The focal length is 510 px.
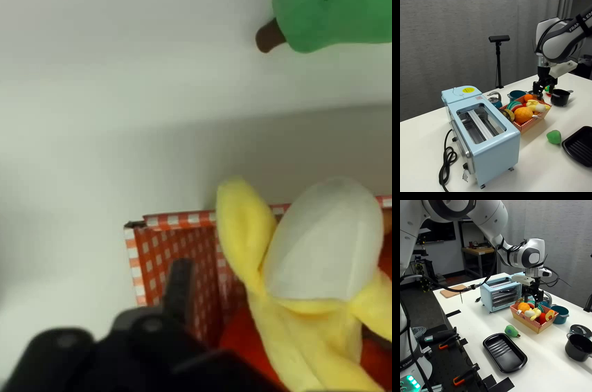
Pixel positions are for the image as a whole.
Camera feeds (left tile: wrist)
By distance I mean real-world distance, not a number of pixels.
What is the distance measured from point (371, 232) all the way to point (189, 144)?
17.3cm

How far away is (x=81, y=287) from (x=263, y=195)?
156mm

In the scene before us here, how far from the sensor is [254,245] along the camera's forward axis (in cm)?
22.7

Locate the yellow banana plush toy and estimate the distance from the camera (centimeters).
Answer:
(304, 334), 21.6 centimeters

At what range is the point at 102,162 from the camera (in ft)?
1.201

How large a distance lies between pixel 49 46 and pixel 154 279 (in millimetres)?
181

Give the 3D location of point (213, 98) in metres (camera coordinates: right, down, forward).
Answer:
(0.012, -0.066, 0.345)

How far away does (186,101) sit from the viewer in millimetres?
348

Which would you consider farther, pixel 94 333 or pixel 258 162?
pixel 94 333

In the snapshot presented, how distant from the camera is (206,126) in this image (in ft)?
1.148

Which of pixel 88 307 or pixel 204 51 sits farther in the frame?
pixel 88 307

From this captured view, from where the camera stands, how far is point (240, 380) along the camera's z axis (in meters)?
0.090

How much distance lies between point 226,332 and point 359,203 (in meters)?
0.142

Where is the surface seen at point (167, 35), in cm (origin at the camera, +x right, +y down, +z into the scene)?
(-1.8, -10.6, 34.1)

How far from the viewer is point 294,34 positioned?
299mm

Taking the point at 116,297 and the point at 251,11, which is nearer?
the point at 251,11

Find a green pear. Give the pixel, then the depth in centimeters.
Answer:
(356, 6), 27.2 centimeters

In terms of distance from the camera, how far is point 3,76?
364 mm

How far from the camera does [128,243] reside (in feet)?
0.888
